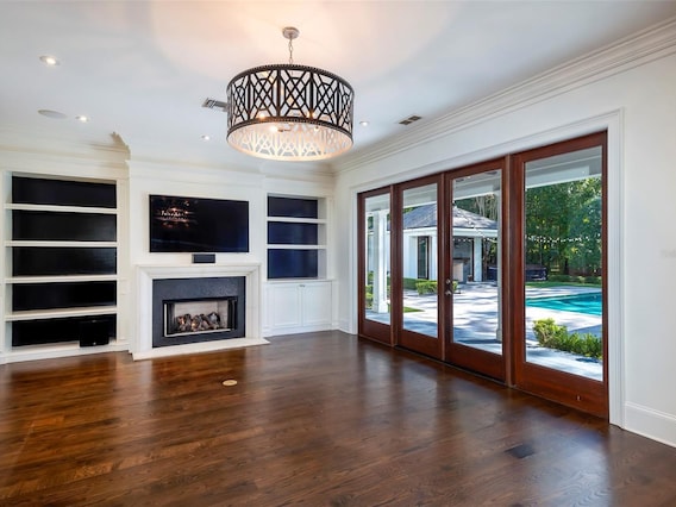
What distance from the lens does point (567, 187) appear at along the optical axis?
144 inches

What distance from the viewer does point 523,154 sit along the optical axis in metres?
3.99

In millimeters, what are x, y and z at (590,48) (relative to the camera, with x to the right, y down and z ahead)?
(1987, -1616, 3139)

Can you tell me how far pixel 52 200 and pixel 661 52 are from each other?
22.6ft

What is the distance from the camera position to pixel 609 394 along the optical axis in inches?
128

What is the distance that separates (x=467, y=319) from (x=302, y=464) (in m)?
2.84

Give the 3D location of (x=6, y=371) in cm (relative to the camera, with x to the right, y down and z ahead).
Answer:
(-389, 139, 440)

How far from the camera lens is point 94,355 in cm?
516

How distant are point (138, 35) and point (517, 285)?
402 centimetres

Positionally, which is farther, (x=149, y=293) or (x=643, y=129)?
(x=149, y=293)

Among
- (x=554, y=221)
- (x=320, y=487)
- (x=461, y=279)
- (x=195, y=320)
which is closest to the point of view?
(x=320, y=487)

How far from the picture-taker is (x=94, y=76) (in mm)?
3385

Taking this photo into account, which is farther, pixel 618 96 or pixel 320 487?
pixel 618 96

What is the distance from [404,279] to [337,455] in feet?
10.9

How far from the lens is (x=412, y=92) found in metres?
3.87

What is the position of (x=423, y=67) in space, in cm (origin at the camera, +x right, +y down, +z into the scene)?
(73, -160, 336)

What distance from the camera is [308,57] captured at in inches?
124

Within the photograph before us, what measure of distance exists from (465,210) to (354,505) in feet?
11.3

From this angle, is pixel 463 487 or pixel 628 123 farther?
pixel 628 123

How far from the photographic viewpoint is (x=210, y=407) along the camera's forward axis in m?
3.44

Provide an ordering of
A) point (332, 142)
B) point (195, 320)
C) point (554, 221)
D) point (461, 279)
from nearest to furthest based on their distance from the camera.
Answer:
point (332, 142)
point (554, 221)
point (461, 279)
point (195, 320)

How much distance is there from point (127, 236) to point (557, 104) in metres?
5.45

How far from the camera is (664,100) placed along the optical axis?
2.93 metres
